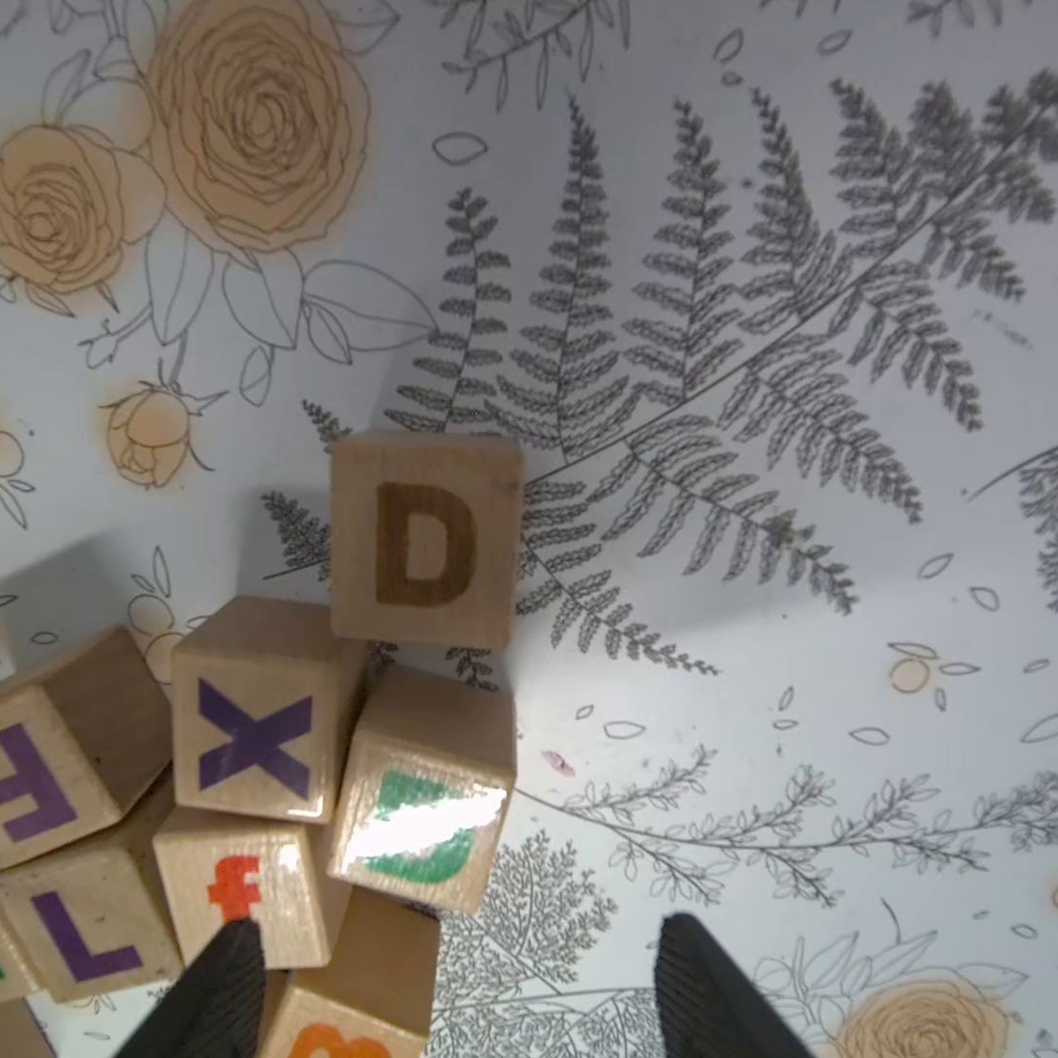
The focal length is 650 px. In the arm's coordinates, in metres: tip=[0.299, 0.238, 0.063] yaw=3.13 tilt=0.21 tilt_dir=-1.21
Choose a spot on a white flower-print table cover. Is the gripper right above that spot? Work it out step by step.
White flower-print table cover: pixel (896, 295)
Going straight down, the gripper lands at: (465, 851)
Offset right in the image ≈ 0.074 m
Offset up in the image ≈ 0.090 m
Image right, in the arm's axes = (cos(yaw), sin(yaw)) = (cos(3.13), sin(3.13)) = (-1.000, 0.012)
Image up, in the arm's axes = (-sin(yaw), cos(yaw)) = (-0.012, -1.000)
Move = offset right · image right + offset up · image up = 0.074 · (-1.000, 0.012) + 0.090 · (-0.012, -1.000) = (-0.075, -0.089) m
Goal = tip + move = (0.299, 0.238) + (-0.075, -0.089) = (0.224, 0.149) m
Distance to move = √((-0.075)² + (-0.089)²) = 0.116 m
Lined up (within 0.02 m)? 0.116 ≥ 0.02, so no
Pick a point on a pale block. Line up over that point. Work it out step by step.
Pale block: pixel (265, 672)
Going straight down, the gripper lands at: (465, 851)
Offset right in the image ≈ -0.034 m
Offset up in the image ≈ 0.031 m
Image right, in the arm's axes = (cos(yaw), sin(yaw)) = (cos(3.13), sin(3.13)) = (-1.000, 0.012)
Image up, in the arm's axes = (-sin(yaw), cos(yaw)) = (-0.012, -1.000)
Move = offset right · image right + offset up · image up = -0.034 · (-1.000, 0.012) + 0.031 · (-0.012, -1.000) = (0.034, -0.031) m
Goal = tip + move = (0.299, 0.238) + (0.034, -0.031) = (0.333, 0.207) m
Distance to move = √(0.034² + (-0.031)²) = 0.046 m
Lined up already (within 0.02 m)? 0.046 ≥ 0.02, so no
